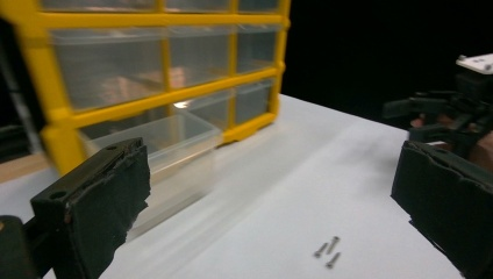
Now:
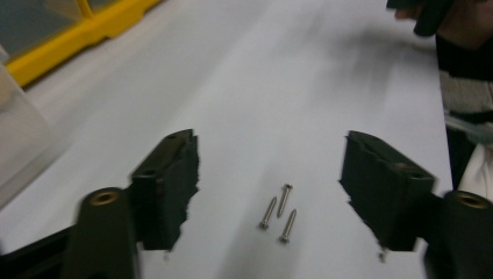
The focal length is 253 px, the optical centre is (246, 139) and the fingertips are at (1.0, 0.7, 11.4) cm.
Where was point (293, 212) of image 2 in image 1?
[338, 253]
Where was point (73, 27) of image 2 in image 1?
[222, 132]
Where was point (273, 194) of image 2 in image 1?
[326, 241]
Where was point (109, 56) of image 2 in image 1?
[235, 150]
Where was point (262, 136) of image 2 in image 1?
[322, 208]
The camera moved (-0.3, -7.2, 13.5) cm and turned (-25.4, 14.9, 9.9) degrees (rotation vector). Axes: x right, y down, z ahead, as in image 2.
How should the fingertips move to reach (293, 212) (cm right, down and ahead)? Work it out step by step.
In image 1: (338, 253)
Lens distortion: small
Without the rotation = (338, 253) rotated by (25.4, -14.9, -9.9) degrees = (270, 121)
Disparity in y = 121 - 212 = -91 px
Pixels from centre = 121 - 139 = -18 px
Depth = (focal length × move down - pixels from centre × move ahead) / disparity = (253 × (-7.2) - (-18) × 13.5) / (-91) = (-1821.6 - (-243)) / (-91) = -1578.6 / (-91) = 17.3 cm
Right of the camera = (x - centre x) × depth / focal length = (293 - 246) × 17.3 / 253 = 3.2 cm
Down from the camera = (y - centre y) × depth / focal length = (212 - 139) × 17.3 / 253 = 5.0 cm
Offset = (right, down, depth) - fingertips = (3.2, 5.0, 17.3) - (1.0, 0.7, 11.4) = (2.2, 4.3, 5.9) cm
Between the fingers? no
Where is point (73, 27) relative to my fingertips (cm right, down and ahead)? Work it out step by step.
In image 1: (222, 132)
Lens distortion: small
Without the rotation = (222, 132) rotated by (25.4, -14.9, -9.9) degrees = (132, 17)
Disparity in x = 132 - 73 = 59 px
Pixels from centre = 132 - 246 = -114 px
Depth = (focal length × move right - pixels from centre × move ahead) / disparity = (253 × (-0.3) - (-114) × 13.5) / 59 = (-75.9 - (-1539)) / 59 = 1463.1 / 59 = 24.8 cm
Right of the camera ≈ -17.2 cm
Down from the camera ≈ -11.1 cm
Offset = (right, down, depth) - fingertips = (-17.2, -11.1, 24.8) - (1.0, 0.7, 11.4) = (-18.2, -11.8, 13.4) cm
Between the fingers? no
